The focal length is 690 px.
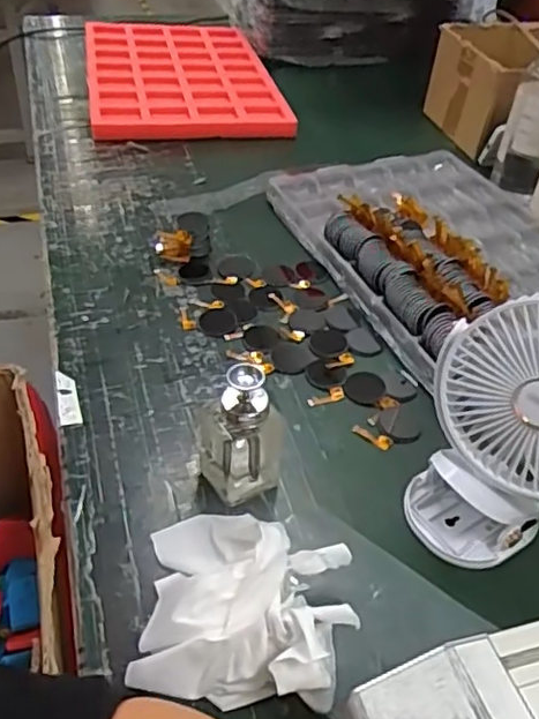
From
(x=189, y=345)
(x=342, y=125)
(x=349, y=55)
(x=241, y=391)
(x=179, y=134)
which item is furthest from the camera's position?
(x=349, y=55)

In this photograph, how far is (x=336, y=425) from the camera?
25.80 inches

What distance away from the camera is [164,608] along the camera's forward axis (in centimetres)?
46.9

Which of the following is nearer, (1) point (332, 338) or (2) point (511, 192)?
(1) point (332, 338)

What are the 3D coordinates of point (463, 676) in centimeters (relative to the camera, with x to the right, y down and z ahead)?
(9.1, 14.8, 32.9)

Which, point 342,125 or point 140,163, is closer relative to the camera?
point 140,163

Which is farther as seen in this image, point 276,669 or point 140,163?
point 140,163

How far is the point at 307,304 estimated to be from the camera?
0.80m

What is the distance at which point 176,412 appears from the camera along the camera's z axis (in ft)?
2.14

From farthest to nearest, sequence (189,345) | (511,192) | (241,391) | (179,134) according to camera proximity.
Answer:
(179,134)
(511,192)
(189,345)
(241,391)

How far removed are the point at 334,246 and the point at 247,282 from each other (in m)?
0.12

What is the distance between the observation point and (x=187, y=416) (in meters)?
0.65

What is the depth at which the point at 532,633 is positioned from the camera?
350mm

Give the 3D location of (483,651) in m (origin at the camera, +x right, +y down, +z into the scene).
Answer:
(0.103, 0.141, 0.340)

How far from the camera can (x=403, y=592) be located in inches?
20.67

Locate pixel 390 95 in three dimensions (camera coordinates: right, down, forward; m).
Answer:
(0.235, -0.513, 1.332)

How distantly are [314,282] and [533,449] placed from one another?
0.38 meters

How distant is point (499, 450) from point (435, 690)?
24.6cm

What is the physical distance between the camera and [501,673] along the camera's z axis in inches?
13.09

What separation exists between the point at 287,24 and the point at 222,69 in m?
0.17

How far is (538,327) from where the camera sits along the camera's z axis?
491 mm

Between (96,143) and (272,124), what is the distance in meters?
0.30

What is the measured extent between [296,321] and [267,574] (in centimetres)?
37.3
